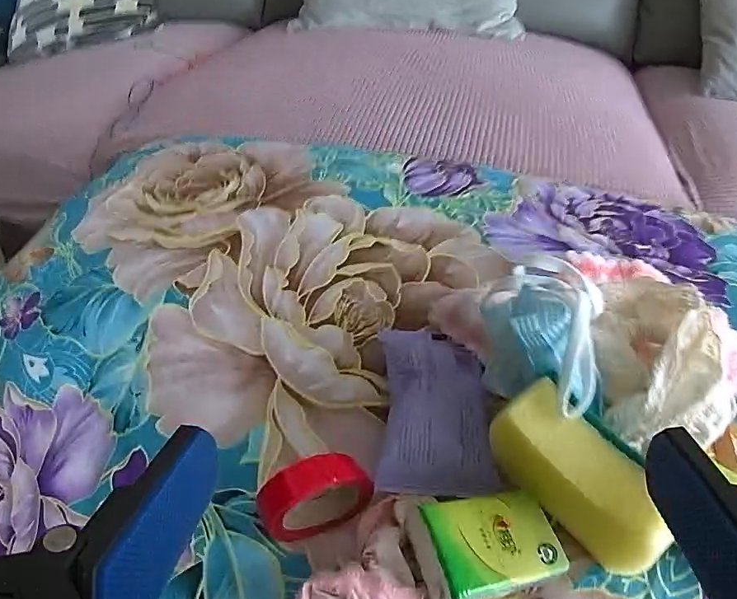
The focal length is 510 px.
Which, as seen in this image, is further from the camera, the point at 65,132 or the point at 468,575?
the point at 65,132

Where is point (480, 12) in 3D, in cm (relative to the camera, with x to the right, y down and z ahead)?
(17.5, -47.8, 73.2)

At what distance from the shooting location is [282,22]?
87.9cm

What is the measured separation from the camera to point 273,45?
73.7 cm

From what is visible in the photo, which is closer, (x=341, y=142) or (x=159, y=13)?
(x=341, y=142)

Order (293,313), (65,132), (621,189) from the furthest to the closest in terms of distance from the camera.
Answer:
(65,132) → (621,189) → (293,313)

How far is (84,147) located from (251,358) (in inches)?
22.09

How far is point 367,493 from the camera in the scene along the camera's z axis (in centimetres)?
23.5

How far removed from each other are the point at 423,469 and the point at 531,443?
67 millimetres

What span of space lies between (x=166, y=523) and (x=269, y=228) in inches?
12.72

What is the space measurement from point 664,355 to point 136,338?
31.3 cm

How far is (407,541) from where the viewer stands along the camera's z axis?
0.211 meters

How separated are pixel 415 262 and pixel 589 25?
76.7 cm

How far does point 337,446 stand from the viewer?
27.0cm

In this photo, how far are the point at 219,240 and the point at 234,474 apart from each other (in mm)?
192

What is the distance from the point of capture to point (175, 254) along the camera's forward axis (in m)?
0.369

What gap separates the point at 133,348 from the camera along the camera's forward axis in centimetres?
31.3

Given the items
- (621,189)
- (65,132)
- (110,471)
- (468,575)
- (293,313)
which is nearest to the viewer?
(468,575)

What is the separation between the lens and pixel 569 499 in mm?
186

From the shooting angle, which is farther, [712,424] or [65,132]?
[65,132]

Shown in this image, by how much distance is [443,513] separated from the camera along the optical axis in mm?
201

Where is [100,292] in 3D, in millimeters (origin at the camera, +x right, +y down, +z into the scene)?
(-200, -4, 341)

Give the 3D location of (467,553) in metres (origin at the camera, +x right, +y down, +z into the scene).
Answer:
(0.038, 0.105, 0.188)
